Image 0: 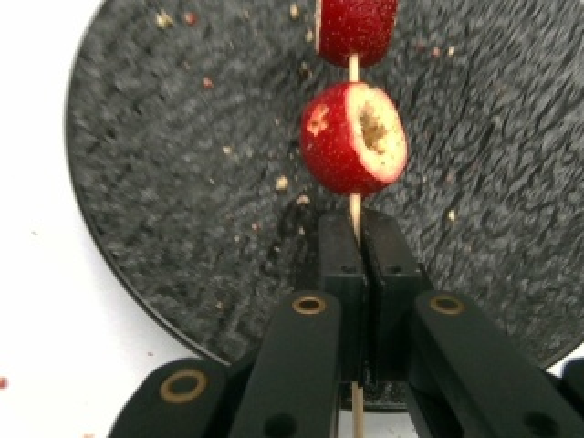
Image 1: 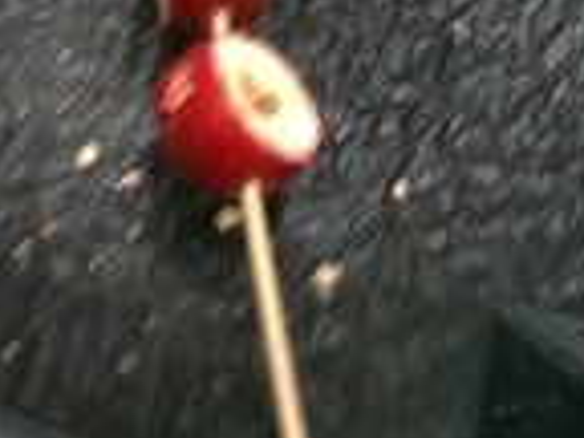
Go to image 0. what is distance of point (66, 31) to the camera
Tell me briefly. Roughly 0.168 metres.
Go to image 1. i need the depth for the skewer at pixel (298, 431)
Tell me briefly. Maybe 0.140 metres.
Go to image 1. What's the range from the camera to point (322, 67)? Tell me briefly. Maybe 0.197 metres.
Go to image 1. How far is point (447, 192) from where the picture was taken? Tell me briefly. 0.186 metres.
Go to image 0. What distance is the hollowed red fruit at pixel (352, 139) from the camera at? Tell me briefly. Around 0.088 metres.
